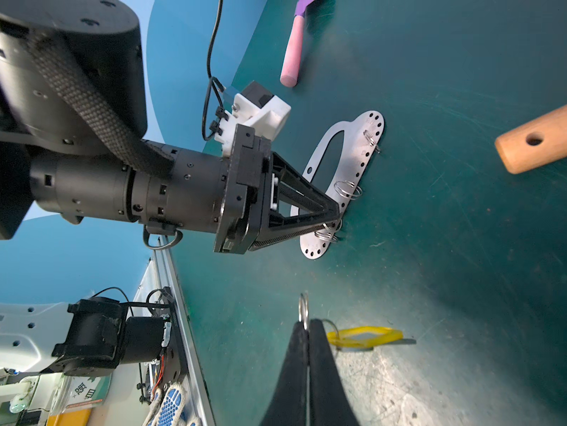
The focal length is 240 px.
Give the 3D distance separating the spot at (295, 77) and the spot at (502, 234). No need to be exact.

roughly 31 cm

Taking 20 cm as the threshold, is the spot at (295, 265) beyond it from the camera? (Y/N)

Y

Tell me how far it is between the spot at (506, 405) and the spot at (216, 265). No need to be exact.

roughly 35 cm

